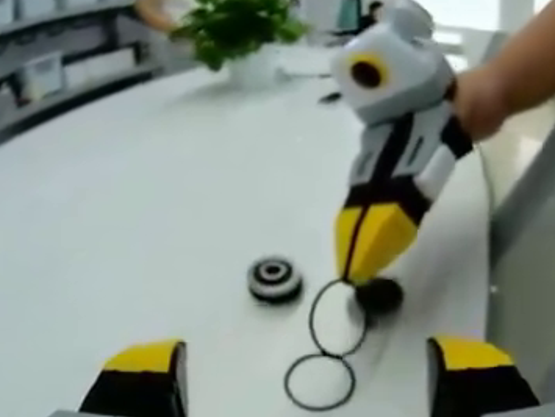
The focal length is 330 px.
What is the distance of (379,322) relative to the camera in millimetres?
225

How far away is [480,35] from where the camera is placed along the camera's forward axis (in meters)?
3.781

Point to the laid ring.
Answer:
[322, 408]

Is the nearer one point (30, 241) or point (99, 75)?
point (30, 241)

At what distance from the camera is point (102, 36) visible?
91.02 inches

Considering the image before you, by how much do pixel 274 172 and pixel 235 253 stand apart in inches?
6.41

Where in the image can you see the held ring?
(311,322)

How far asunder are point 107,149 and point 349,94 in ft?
1.744

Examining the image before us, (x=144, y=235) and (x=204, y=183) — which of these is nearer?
(x=144, y=235)

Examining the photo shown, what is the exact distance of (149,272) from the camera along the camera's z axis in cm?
28.9

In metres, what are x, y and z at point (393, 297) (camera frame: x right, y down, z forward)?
(0.081, 0.064, 0.220)

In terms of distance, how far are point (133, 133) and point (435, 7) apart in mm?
5094

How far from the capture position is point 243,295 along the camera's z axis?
26.0 cm

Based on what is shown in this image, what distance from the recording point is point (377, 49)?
0.193m

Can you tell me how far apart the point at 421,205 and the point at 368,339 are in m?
0.101

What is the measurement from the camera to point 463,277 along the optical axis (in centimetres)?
24.8

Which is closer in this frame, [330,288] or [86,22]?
[330,288]

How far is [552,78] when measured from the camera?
20.5 cm

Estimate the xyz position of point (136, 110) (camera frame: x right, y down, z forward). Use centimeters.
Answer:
(-39.4, -26.6, 83.6)
